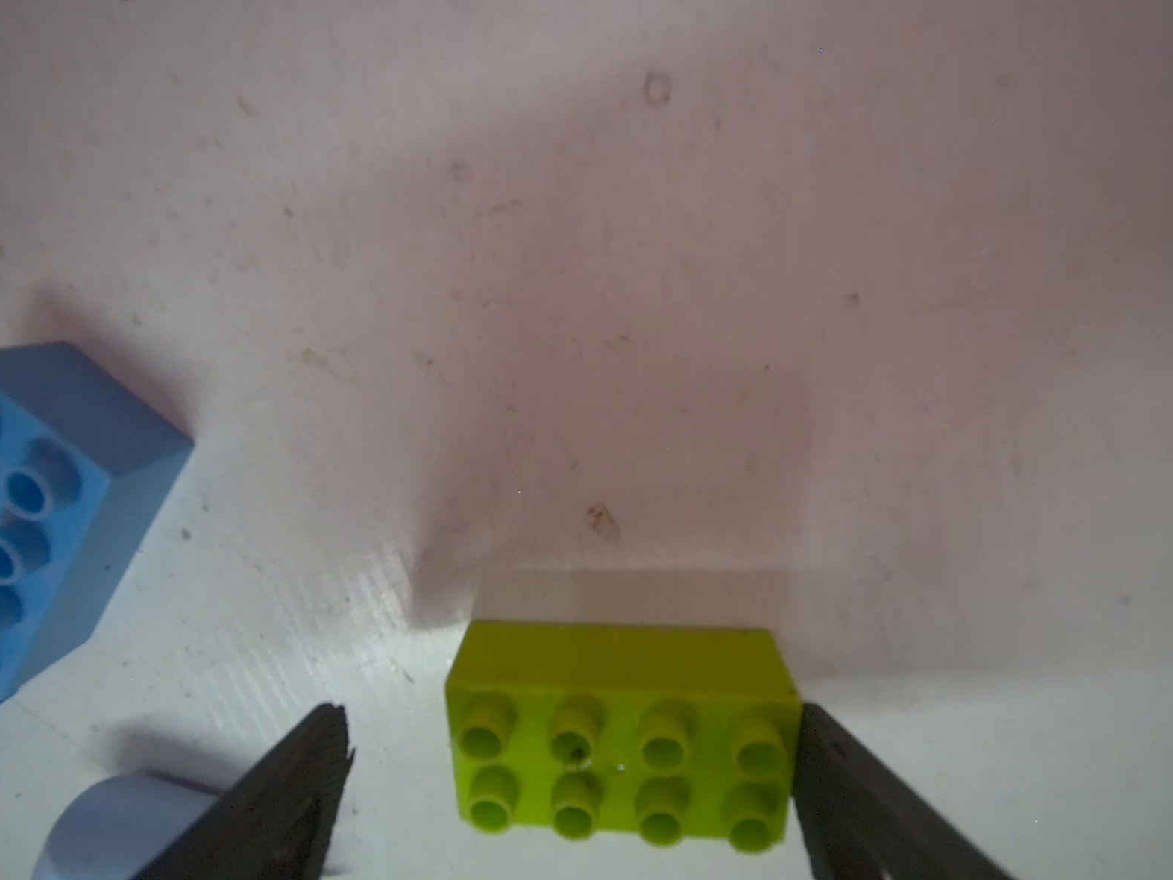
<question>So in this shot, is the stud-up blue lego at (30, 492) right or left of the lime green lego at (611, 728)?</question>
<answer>left</answer>
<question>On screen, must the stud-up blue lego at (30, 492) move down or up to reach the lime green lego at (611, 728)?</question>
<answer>down</answer>
